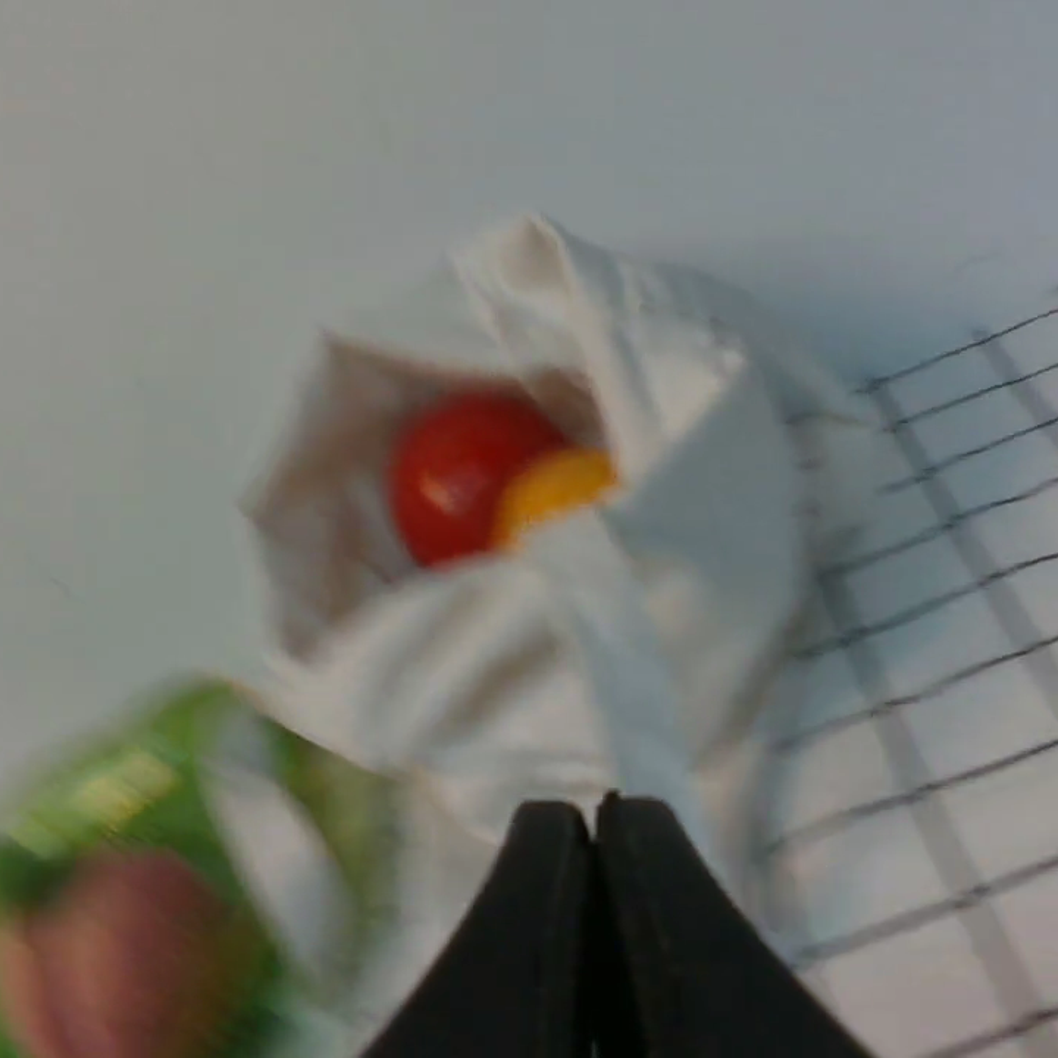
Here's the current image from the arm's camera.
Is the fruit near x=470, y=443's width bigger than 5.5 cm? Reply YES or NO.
YES
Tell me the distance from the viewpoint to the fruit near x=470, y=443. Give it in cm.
Roughly 53.3 cm.
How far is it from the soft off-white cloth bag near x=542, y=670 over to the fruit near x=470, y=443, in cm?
approx 14.7 cm
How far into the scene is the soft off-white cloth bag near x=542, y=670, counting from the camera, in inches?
The depth is 16.2 in.
